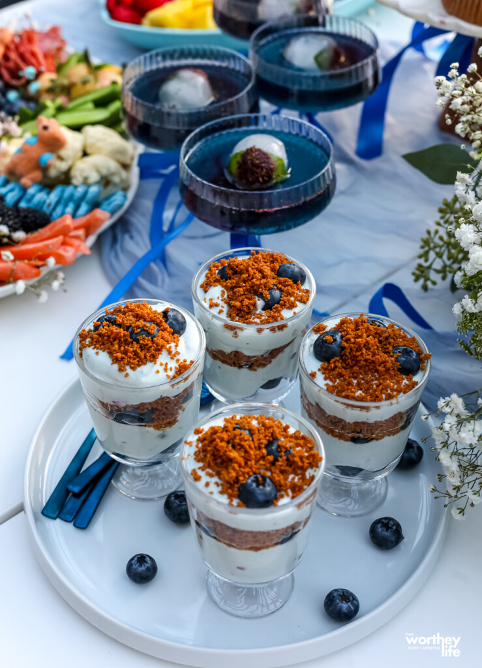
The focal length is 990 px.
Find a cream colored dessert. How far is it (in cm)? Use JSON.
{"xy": [141, 377], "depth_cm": 54.8}
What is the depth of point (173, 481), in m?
0.610
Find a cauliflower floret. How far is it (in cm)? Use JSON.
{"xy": [100, 173], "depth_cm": 76.8}
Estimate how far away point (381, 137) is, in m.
0.835
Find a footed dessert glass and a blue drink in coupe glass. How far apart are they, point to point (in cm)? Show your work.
Footed dessert glass: at (251, 531), depth ≈ 49.9 cm
Blue drink in coupe glass: at (257, 173), depth ≈ 65.5 cm
Gap in the image plane ≈ 20.5 cm
Depth gap = 65.5 - 49.9 = 15.6 cm
Straight-line distance = √(gap in the image plane² + depth gap²) = √(20.5² + 15.6²) = 25.8 cm
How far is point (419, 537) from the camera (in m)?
0.574
